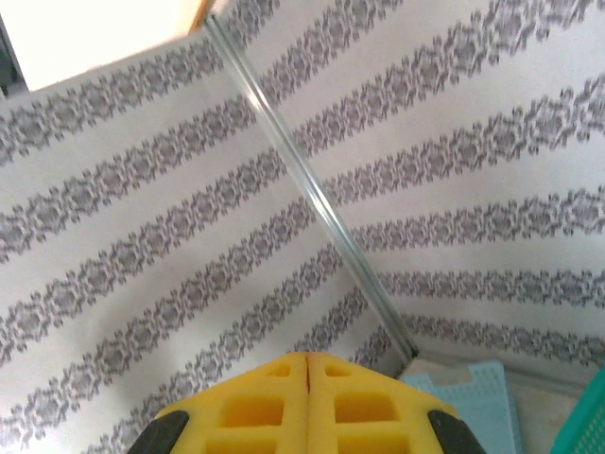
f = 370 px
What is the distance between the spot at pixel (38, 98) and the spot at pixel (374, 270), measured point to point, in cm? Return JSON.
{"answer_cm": 77.6}
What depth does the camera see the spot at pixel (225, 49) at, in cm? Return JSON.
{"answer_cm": 80.3}
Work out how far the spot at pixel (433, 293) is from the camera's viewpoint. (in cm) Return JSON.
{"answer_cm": 82.9}
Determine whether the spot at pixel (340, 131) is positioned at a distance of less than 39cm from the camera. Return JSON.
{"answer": false}
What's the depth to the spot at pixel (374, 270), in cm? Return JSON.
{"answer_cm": 93.8}
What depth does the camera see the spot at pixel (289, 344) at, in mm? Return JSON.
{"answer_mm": 847}
